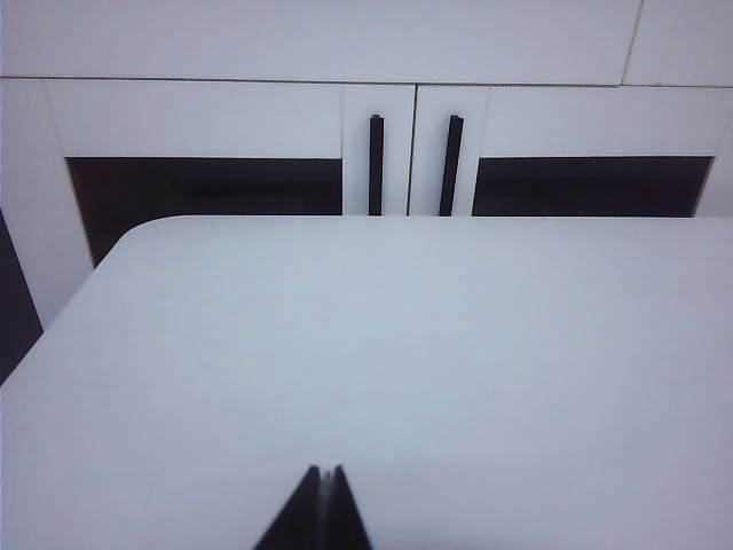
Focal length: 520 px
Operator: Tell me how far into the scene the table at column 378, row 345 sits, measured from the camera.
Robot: ~33cm
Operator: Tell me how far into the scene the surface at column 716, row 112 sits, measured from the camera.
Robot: ~53cm
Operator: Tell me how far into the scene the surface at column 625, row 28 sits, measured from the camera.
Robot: ~48cm
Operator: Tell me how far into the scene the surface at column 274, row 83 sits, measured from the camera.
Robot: ~48cm
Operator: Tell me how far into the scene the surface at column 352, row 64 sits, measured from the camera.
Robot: ~47cm
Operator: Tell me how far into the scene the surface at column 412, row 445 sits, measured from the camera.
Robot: ~26cm
